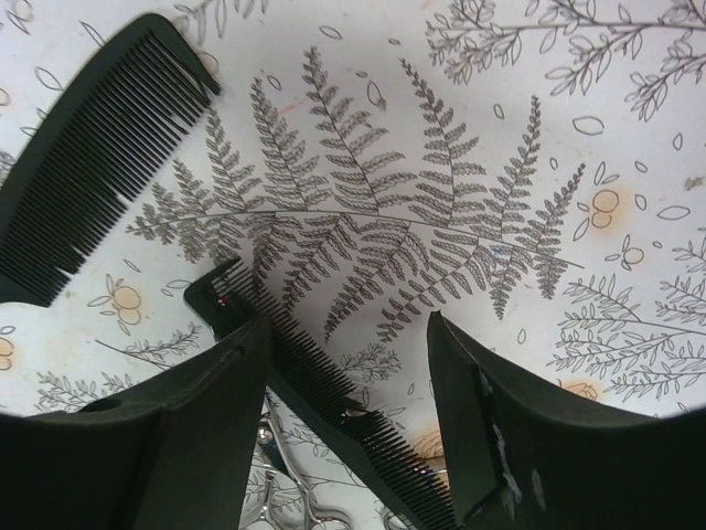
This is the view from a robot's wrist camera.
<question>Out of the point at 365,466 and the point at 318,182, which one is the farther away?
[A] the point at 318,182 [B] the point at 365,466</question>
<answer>[B] the point at 365,466</answer>
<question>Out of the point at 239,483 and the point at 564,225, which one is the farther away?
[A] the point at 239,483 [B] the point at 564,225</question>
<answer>[B] the point at 564,225</answer>
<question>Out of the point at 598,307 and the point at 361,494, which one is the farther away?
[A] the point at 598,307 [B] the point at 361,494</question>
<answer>[B] the point at 361,494</answer>
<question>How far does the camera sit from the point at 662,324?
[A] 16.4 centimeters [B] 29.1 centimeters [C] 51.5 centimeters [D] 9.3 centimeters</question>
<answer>[A] 16.4 centimeters</answer>
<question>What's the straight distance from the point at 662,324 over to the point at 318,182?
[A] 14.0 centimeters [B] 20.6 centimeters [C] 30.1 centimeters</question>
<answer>[A] 14.0 centimeters</answer>
